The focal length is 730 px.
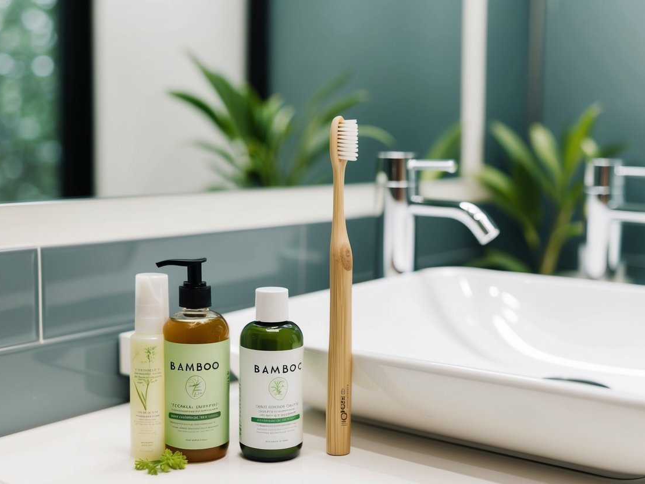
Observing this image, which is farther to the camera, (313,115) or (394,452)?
(313,115)

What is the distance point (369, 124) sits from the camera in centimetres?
128

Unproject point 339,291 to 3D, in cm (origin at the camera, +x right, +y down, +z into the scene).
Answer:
(1, 4, 63)

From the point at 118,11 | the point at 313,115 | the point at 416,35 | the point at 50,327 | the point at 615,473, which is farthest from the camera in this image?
the point at 416,35

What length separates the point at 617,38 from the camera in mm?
1362

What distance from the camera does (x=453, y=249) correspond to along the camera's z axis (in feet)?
4.47

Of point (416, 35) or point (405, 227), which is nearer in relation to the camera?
point (405, 227)

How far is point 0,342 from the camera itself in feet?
2.31

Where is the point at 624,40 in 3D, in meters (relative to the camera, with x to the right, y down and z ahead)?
(0.56, -0.37, 1.35)

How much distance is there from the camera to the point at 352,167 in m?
1.23

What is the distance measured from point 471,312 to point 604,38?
0.70 meters

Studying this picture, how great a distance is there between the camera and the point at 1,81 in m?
0.79

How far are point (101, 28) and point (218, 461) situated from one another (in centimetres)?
54

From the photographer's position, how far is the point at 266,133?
1.10 meters

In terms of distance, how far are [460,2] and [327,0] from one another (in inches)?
14.3

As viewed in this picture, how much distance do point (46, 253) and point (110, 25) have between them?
0.31 m

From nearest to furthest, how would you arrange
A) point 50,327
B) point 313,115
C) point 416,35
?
point 50,327, point 313,115, point 416,35

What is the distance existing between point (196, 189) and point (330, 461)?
468mm

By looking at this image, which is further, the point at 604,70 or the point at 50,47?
the point at 604,70

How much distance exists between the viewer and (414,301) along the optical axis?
3.24 feet

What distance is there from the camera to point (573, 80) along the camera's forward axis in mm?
1433

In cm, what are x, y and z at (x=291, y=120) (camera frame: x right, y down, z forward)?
(-5, -19, 113)

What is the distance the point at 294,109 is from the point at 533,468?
0.68 m
